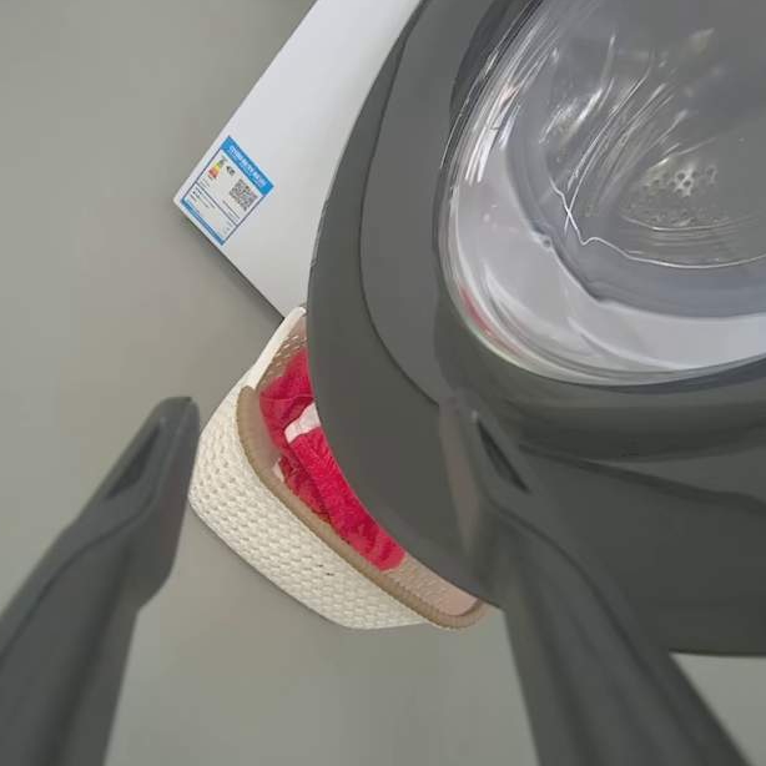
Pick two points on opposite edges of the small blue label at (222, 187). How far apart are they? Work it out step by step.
Real size ≈ 6.9 cm
Edge pixels: (202, 170), (250, 212)
Apparent size = sqrt((250 - 202)^2 + (212 - 170)^2) = 64 px
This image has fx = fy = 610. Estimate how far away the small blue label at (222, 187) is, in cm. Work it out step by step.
Depth = focal length * real size / apparent size = 610 * 6.9 / 64 = 65.8 cm
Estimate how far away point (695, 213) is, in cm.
50.9
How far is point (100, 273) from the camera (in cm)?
60.6
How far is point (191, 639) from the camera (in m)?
0.491
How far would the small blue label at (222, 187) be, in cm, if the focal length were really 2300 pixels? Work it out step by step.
Depth = focal length * real size / apparent size = 2300 * 6.9 / 64 = 248.0 cm
